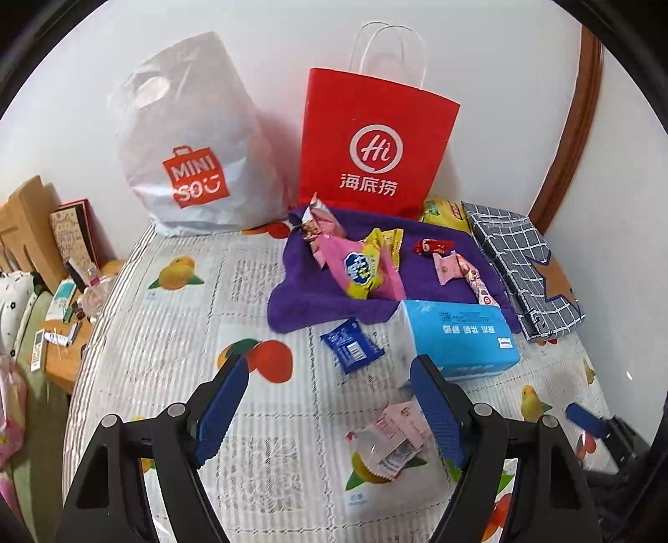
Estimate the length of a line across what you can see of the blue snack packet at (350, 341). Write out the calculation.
Real size ≈ 5.4 cm
Endpoints: (339, 325), (366, 364)
Size in pixels = sqrt((366 - 339)^2 + (364 - 325)^2) = 47 px
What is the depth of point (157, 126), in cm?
22.0
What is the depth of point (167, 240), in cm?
36.7
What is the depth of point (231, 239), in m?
0.384
